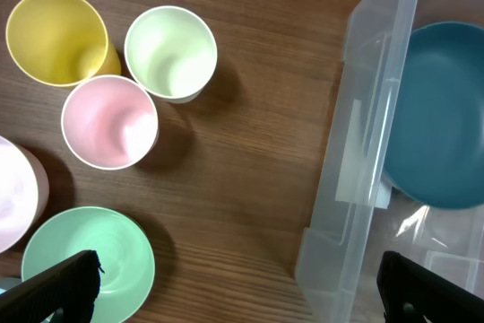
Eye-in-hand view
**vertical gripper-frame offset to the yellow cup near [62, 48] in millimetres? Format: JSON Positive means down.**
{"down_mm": -48}

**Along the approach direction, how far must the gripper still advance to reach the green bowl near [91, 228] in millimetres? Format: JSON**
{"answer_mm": 178}

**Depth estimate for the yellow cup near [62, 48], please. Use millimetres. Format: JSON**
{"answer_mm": 284}

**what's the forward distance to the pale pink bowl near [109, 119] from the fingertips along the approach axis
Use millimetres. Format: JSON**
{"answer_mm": 226}

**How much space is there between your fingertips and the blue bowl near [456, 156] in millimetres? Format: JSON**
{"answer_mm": 382}

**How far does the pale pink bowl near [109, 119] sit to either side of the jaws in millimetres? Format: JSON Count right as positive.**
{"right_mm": -138}

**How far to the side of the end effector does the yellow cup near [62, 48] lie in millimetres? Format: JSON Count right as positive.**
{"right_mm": -175}

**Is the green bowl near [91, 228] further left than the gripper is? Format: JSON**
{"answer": true}

